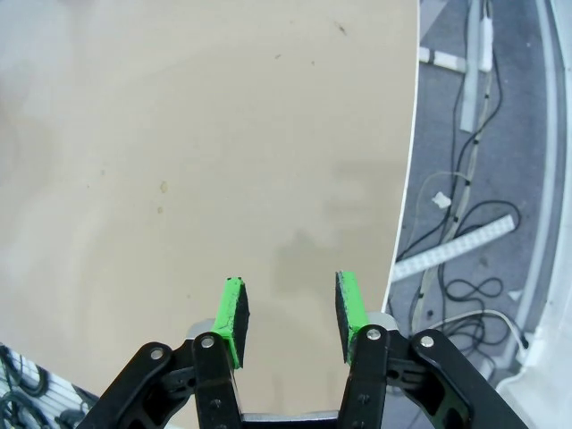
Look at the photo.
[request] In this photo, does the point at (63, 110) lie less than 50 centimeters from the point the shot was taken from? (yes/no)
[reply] Yes
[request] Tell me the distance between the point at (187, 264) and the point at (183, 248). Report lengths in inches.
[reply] 0.6 inches
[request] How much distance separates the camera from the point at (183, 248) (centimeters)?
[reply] 30.3 centimeters
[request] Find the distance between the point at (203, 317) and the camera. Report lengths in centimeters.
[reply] 30.9 centimeters
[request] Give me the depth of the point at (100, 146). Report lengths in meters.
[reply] 0.301 meters
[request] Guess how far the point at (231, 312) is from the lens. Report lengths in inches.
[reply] 4.8 inches
